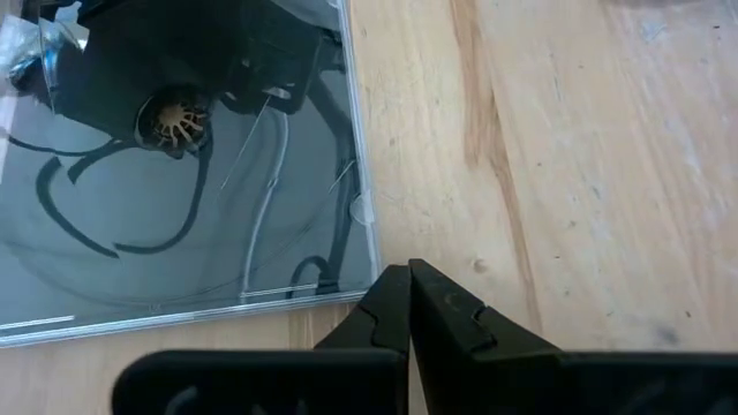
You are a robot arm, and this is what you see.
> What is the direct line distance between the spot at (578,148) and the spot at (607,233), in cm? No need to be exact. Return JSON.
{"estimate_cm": 3}
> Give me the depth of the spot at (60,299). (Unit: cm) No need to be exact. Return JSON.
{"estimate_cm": 11}
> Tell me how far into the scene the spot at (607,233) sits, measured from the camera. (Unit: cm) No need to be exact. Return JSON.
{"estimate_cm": 11}
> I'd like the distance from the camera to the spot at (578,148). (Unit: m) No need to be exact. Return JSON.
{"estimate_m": 0.12}
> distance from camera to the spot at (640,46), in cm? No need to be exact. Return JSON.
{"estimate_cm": 13}
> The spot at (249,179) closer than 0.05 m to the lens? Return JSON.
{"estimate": false}
